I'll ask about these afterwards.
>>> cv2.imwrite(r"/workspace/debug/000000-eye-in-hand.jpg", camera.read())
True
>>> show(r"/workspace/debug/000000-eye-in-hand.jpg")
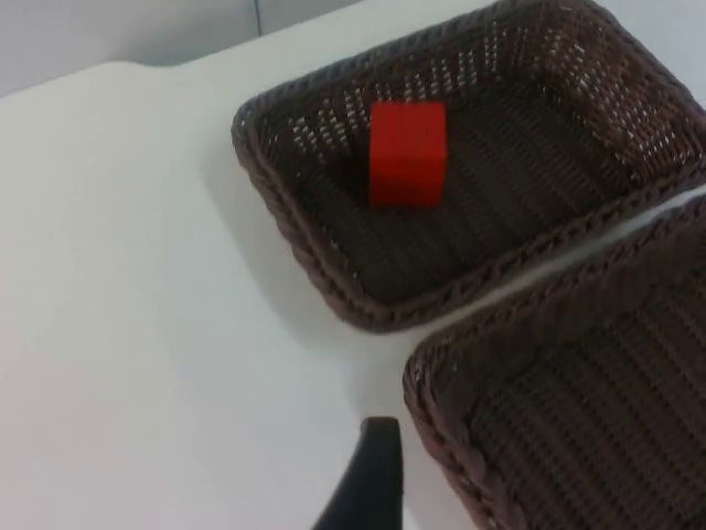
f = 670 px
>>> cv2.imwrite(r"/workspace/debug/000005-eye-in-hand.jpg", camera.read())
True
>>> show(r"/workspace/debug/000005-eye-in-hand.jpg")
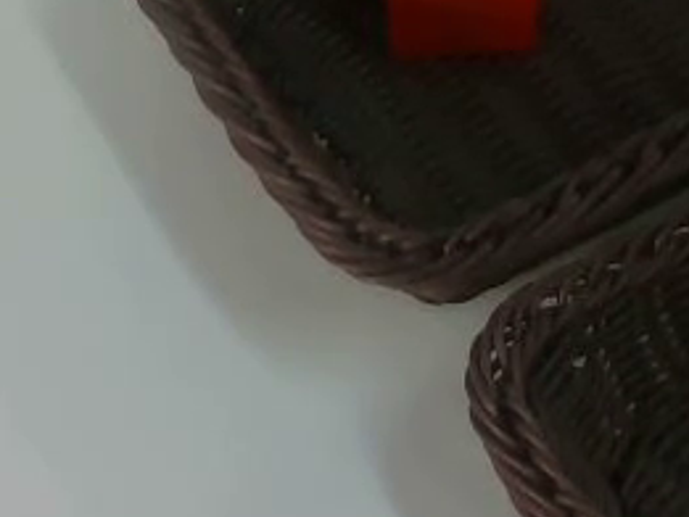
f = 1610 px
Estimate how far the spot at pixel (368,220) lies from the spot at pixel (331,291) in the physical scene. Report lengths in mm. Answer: 78
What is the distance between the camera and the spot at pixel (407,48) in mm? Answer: 529
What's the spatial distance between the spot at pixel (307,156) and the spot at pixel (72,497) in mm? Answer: 123
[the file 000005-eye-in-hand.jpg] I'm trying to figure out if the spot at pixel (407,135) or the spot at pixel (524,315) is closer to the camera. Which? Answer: spot at pixel (524,315)
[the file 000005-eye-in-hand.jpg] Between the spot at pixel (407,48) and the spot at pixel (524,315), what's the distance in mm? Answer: 133
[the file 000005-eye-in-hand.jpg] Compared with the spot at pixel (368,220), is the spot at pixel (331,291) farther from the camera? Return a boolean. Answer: true
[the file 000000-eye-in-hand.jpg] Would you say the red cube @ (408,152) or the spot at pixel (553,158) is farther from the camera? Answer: spot at pixel (553,158)
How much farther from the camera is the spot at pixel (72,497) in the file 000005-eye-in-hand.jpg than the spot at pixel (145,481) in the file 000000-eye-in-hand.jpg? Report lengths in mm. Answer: 77
